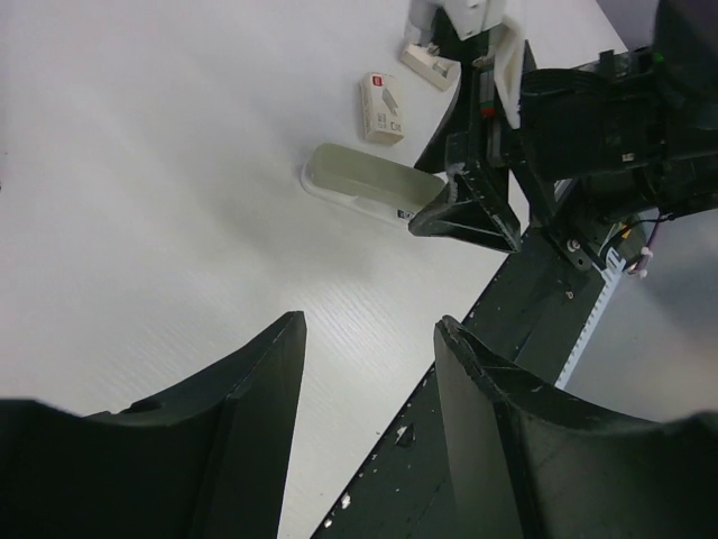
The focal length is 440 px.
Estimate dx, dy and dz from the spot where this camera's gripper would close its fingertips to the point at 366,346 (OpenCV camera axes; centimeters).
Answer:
(0.0, 4.0, 19.2)

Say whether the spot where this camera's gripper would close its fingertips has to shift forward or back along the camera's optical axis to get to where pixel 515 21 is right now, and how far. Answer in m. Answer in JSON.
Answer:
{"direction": "forward", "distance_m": 0.020}

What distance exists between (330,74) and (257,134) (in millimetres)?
89

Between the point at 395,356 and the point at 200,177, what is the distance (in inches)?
7.80

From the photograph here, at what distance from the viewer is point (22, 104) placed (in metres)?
0.263

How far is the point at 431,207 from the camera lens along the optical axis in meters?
0.280

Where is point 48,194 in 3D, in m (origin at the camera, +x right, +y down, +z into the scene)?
(-0.191, -0.045, 0.261)

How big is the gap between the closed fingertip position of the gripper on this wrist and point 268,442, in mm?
58

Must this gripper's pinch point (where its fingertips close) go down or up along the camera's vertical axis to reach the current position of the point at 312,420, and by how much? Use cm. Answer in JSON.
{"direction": "down", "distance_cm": 8.8}

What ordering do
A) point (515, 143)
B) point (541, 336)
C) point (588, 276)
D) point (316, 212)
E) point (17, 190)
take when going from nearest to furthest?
1. point (515, 143)
2. point (17, 190)
3. point (316, 212)
4. point (541, 336)
5. point (588, 276)

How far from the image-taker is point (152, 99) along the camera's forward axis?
297 millimetres

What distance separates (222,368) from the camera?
0.095 meters

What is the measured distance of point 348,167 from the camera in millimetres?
313

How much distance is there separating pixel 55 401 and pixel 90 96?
0.624 feet

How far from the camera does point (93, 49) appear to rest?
11.23 inches

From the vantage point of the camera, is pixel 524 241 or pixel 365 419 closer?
pixel 365 419

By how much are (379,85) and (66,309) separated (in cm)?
28.1

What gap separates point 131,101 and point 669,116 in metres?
0.311

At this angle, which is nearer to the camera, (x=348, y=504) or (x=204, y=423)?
(x=204, y=423)

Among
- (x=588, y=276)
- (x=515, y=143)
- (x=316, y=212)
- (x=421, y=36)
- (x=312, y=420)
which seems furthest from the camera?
(x=588, y=276)

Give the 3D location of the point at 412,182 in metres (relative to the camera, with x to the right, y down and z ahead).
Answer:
(0.035, -0.065, 0.325)

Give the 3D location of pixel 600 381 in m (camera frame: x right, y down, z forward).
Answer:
(0.245, 0.115, 0.451)

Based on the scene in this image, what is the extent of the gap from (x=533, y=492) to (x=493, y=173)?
0.592 feet

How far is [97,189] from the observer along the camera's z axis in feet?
0.898

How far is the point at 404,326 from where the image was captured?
36.0cm

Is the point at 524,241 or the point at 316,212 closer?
the point at 316,212

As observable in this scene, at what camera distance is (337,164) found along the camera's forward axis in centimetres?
31.1
